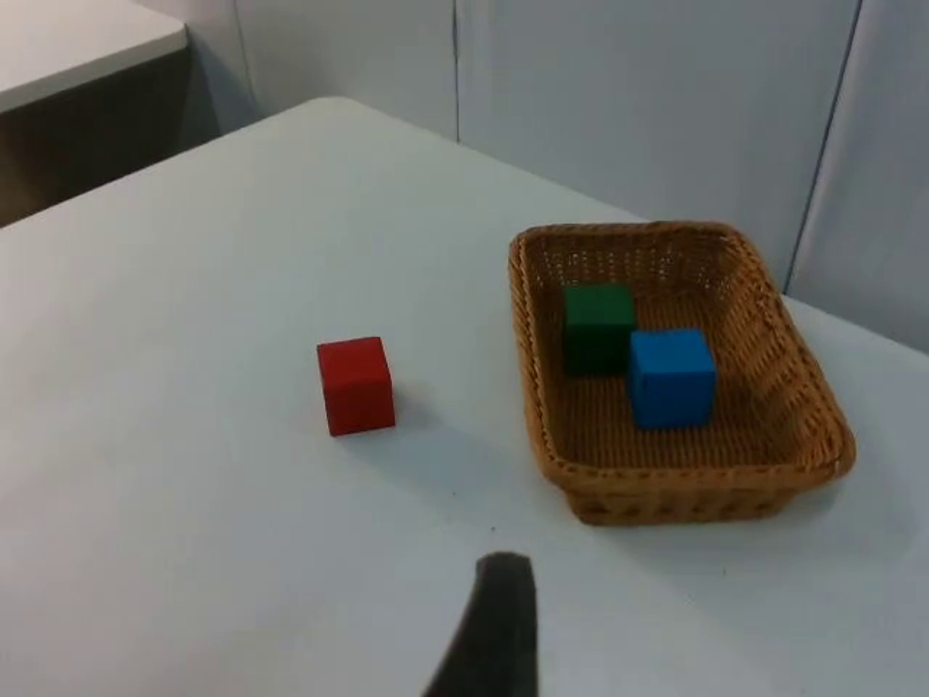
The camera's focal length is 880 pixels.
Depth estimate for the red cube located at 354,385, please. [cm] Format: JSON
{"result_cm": 62}
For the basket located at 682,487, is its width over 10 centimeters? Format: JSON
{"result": true}
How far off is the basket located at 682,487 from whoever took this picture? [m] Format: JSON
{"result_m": 0.52}
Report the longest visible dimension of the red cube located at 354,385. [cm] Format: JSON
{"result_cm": 7}
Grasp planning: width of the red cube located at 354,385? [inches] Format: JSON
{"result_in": 2}
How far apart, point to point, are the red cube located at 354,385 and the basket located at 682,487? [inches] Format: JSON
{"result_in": 9}
